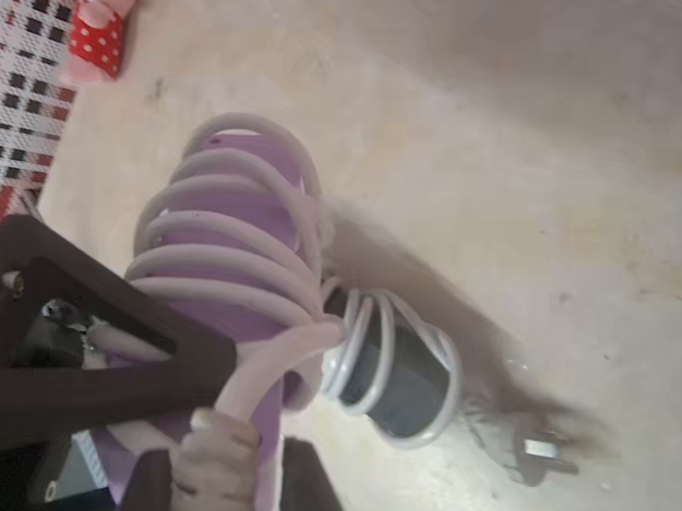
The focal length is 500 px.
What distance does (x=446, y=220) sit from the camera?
0.36m

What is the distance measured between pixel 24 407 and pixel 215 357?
4.8 centimetres

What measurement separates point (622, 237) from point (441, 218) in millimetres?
98

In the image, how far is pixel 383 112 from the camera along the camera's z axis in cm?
39.2

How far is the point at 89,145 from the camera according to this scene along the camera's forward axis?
2.048ft

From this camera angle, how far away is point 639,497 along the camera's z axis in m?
0.31

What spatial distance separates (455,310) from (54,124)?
2.198 feet

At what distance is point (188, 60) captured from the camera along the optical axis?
0.52 metres

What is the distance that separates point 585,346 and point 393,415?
112mm

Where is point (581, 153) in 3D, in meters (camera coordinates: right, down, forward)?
(0.133, -0.057, 0.326)

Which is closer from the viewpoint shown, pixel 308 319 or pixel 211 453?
pixel 211 453

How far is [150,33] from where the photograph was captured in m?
0.56

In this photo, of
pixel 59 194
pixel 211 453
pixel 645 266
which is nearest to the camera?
pixel 211 453

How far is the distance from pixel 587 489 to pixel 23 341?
0.999 feet

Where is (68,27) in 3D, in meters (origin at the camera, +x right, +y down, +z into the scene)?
(-0.402, -0.318, 0.652)

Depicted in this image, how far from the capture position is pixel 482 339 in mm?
352

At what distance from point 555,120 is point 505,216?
0.06m

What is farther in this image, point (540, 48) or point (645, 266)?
point (540, 48)

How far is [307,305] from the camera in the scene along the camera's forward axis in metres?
0.16

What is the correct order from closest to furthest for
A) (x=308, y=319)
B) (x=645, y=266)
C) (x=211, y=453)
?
1. (x=211, y=453)
2. (x=308, y=319)
3. (x=645, y=266)

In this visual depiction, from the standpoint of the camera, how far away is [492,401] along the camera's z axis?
1.123ft

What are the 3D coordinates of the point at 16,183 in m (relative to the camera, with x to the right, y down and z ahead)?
(-0.523, -0.106, 0.712)

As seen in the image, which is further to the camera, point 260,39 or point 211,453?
point 260,39
